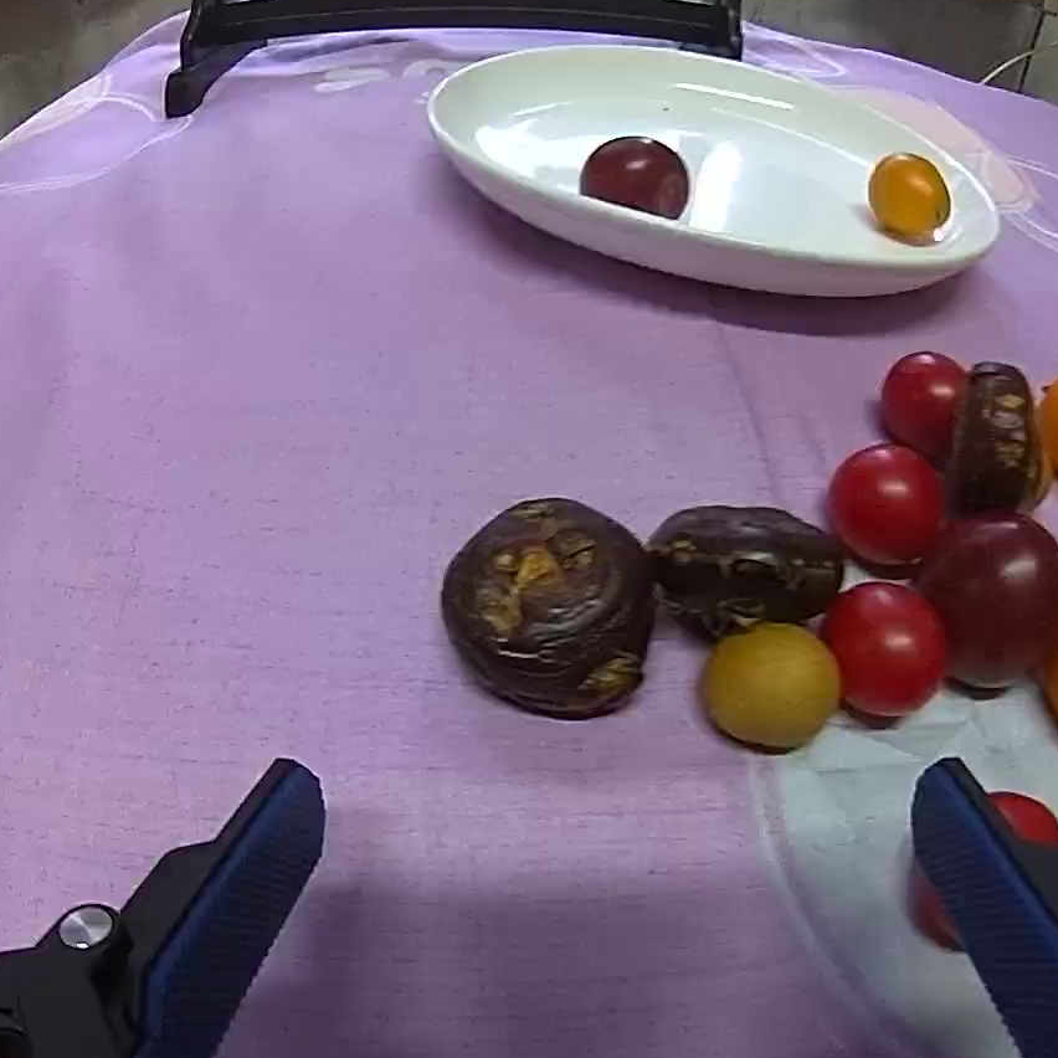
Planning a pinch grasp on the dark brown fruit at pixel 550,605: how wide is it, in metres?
about 0.043 m
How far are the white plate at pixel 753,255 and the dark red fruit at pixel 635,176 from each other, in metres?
about 0.054 m
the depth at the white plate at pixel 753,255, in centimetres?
about 21.8 cm
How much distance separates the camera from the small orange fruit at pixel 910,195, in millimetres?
about 285 mm
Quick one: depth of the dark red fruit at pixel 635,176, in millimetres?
about 235 mm
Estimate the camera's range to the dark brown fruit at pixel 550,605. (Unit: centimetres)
about 14.4 cm
